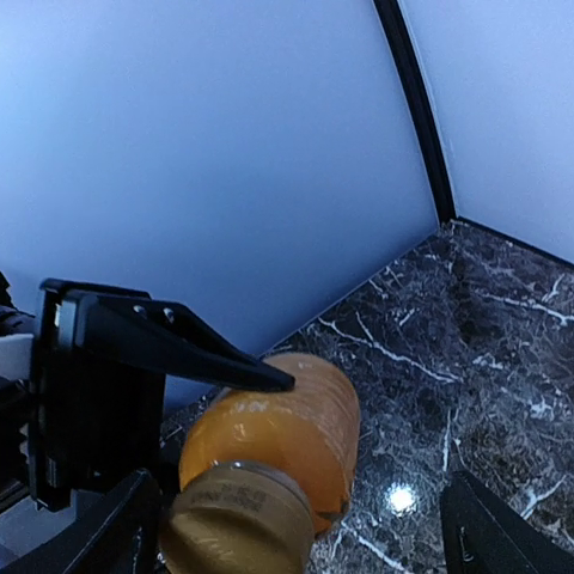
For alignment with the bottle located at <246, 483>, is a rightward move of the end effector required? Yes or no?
No
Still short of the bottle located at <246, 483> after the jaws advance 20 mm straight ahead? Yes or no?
No
